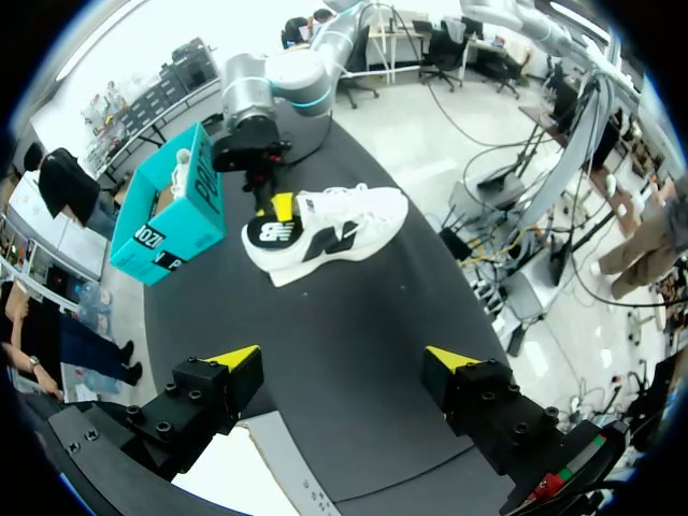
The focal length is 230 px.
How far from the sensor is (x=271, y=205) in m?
0.33

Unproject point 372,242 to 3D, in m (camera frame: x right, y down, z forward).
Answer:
(0.047, -0.036, 0.379)

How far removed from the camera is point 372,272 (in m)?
0.39

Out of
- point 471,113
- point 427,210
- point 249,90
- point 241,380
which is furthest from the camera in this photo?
point 471,113

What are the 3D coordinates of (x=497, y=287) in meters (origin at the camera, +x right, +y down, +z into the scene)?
(0.762, 0.119, 0.947)

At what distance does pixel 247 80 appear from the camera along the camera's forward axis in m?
0.27

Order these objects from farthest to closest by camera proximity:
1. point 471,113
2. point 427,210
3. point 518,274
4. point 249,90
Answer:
point 471,113
point 427,210
point 518,274
point 249,90

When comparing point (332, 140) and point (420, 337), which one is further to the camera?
point (332, 140)

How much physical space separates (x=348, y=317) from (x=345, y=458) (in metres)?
0.24

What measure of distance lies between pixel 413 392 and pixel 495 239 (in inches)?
42.52

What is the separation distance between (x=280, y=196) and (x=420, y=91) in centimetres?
286.7

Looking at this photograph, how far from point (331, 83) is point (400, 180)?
122.8 cm

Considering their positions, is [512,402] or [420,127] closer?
[512,402]

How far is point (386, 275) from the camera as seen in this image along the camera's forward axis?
15.19 inches

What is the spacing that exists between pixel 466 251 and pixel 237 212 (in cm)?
104.6

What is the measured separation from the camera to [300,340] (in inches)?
14.02

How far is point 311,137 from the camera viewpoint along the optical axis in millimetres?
587

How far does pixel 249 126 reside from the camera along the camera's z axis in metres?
0.28

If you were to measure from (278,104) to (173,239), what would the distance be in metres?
0.70

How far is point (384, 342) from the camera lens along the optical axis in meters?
0.34

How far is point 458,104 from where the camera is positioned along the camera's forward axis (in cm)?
191.8

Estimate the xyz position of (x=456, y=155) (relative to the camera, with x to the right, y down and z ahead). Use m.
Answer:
(0.911, -0.885, 1.541)

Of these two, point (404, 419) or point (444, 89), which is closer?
point (404, 419)
